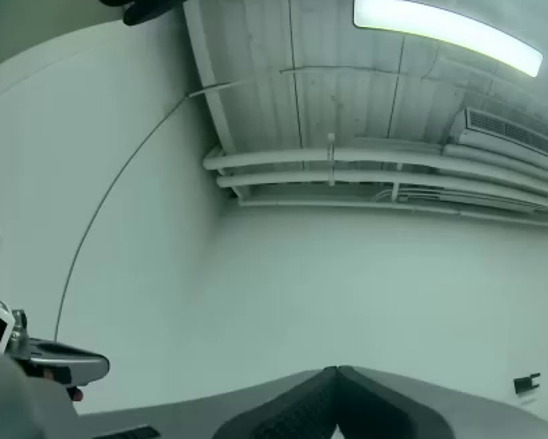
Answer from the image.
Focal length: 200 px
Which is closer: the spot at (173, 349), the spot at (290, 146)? the spot at (173, 349)
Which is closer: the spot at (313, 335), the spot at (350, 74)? the spot at (313, 335)
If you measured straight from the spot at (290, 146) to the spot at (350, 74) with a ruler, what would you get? about 82 cm
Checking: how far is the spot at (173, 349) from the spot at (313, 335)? about 98 cm
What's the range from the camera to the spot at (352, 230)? about 159 cm
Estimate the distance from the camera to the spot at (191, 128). about 166 cm
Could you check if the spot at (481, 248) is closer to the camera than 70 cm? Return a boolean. false
